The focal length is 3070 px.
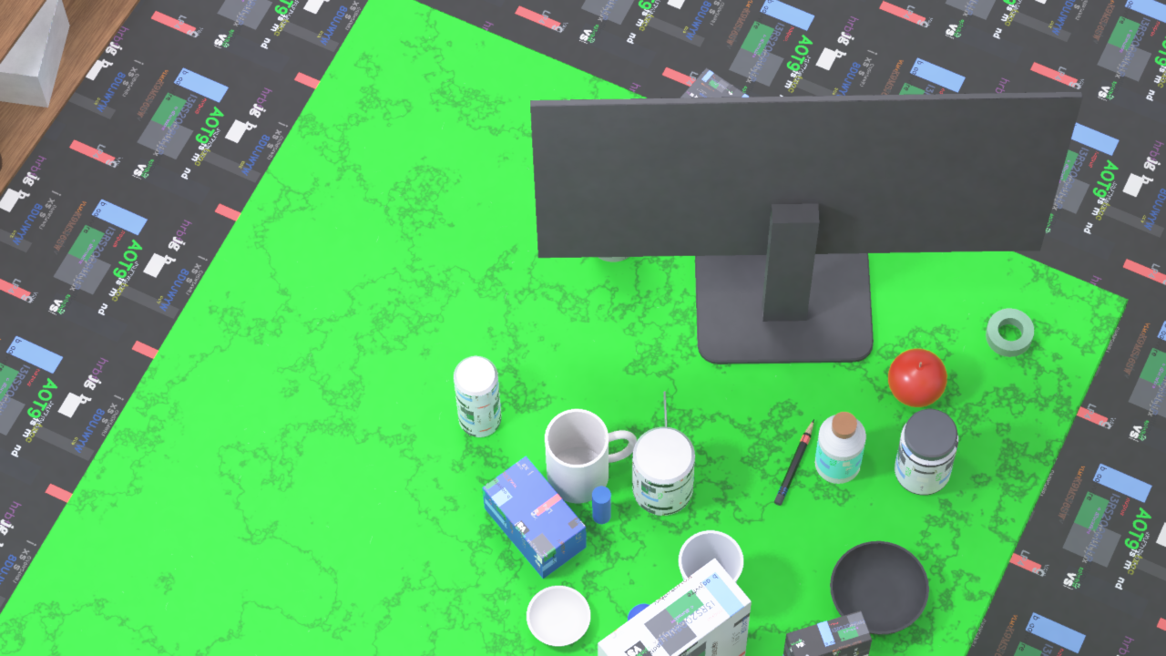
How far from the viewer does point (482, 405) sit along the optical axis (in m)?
3.708

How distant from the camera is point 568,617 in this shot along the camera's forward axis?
369.2 centimetres

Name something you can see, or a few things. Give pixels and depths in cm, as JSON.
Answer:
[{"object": "pencil", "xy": [793, 466], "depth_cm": 376.6}, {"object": "bottle", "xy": [840, 448], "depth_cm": 368.4}]

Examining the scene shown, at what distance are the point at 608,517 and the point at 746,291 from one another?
352 mm

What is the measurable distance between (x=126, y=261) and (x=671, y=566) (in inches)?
55.16

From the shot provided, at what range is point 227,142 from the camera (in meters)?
4.876

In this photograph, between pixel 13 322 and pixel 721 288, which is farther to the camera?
pixel 13 322

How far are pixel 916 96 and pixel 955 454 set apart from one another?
503mm

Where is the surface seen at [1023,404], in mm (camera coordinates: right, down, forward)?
(546, 94, 3809)

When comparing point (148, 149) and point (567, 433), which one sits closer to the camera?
point (567, 433)

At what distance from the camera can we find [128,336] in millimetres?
4733

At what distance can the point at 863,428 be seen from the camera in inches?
145.74

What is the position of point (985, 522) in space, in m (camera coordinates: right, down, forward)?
(0.490, 0.237, 3.743)

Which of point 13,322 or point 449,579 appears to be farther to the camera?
point 13,322

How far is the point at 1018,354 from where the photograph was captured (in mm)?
3835

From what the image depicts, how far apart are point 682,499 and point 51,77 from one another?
5.362 feet

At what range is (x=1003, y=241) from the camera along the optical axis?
3.715m

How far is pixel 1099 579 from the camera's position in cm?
454.8
